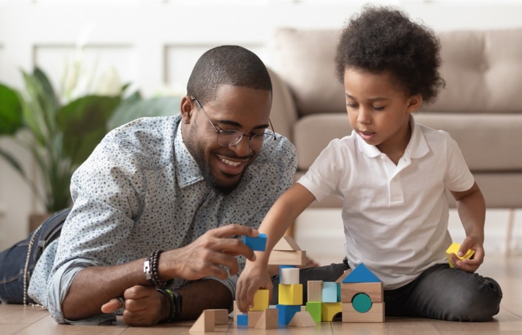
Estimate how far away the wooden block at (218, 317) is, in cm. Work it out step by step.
Edge pixels: (206, 310), (228, 310)
True span ~ 3.2 cm
Apparent span = 228 - 206 = 22 px
Focal length ~ 1320 px
Depth = focal length * true span / apparent span = 1320 * 3.2 / 22 = 192.0 cm
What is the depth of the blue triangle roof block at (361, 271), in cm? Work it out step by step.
Edge pixels: (341, 281), (381, 280)
True span ~ 6.1 cm
Apparent span = sqrt((381 - 341)**2 + (281 - 280)**2) = 40 px
Depth = focal length * true span / apparent span = 1320 * 6.1 / 40 = 201.3 cm
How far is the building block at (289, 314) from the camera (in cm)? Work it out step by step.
Edge pixels: (276, 307), (301, 307)
True span ~ 3.7 cm
Apparent span = 301 - 276 = 25 px
Depth = focal length * true span / apparent span = 1320 * 3.7 / 25 = 195.4 cm
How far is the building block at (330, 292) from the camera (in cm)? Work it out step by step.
Edge pixels: (329, 281), (329, 302)
True span ~ 3.2 cm
Apparent span = 302 - 281 = 21 px
Depth = focal length * true span / apparent span = 1320 * 3.2 / 21 = 201.1 cm
